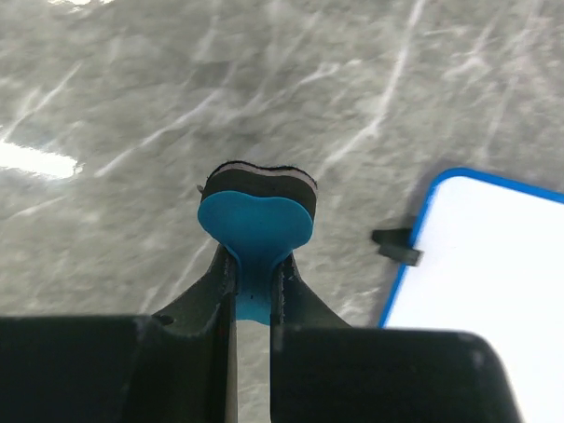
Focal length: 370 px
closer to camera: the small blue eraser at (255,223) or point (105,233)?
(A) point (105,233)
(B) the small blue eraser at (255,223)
(B) the small blue eraser at (255,223)
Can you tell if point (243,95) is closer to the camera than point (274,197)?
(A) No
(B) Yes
(A) No
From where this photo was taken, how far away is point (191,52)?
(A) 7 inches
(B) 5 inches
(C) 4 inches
(A) 7 inches
